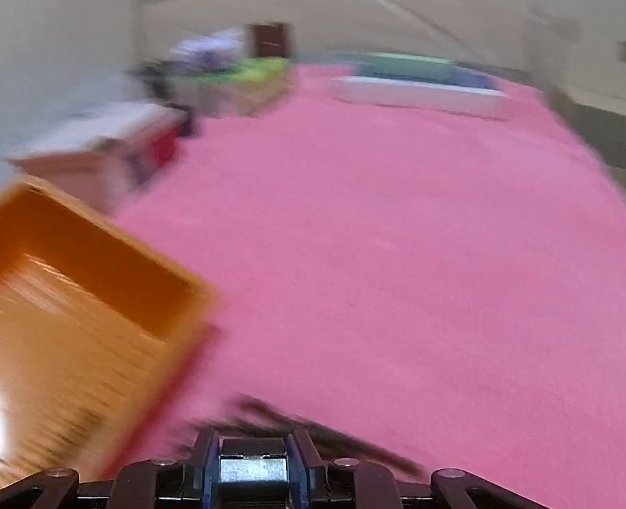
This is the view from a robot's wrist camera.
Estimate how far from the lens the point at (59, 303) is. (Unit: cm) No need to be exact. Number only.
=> 36
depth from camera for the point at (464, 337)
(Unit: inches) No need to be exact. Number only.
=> 15
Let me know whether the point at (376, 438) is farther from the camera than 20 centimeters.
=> Yep.
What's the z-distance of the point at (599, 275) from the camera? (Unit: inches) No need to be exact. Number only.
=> 18
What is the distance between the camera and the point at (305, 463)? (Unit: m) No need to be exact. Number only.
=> 0.10
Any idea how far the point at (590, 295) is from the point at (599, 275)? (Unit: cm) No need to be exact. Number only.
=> 5
